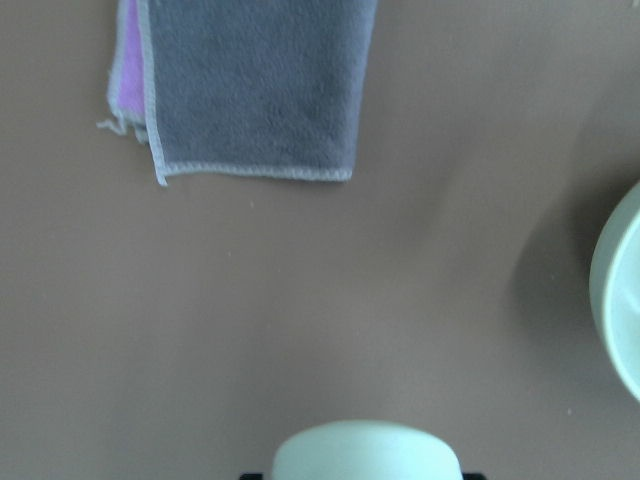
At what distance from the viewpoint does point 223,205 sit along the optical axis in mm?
257

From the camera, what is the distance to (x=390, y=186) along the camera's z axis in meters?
0.244

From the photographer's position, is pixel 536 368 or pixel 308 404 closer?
pixel 536 368

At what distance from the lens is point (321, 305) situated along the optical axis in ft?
0.872

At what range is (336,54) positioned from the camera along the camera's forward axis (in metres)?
0.219

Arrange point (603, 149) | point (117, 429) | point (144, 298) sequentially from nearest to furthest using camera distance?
point (603, 149)
point (144, 298)
point (117, 429)

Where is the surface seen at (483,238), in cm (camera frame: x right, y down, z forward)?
(8.6, 0.0, 24.5)

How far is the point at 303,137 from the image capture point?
232mm

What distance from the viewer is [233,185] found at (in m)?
0.254

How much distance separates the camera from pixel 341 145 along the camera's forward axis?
22.8cm

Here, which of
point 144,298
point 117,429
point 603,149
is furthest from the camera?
point 117,429

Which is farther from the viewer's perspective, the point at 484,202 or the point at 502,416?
the point at 502,416

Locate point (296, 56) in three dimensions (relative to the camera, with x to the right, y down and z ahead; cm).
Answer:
(-1.2, -8.8, 22.3)

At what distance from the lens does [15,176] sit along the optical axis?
0.267 meters

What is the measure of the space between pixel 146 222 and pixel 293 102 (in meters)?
0.110

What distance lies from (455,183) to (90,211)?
0.205 m

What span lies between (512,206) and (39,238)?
27.0 centimetres

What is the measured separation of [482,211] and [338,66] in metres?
0.104

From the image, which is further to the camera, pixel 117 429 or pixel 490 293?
pixel 117 429

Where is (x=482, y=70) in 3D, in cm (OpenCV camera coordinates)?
(7.8, -8.1, 22.4)

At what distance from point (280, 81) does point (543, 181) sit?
14.1 cm

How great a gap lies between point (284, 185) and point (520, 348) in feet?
0.524

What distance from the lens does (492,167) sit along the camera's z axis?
235mm
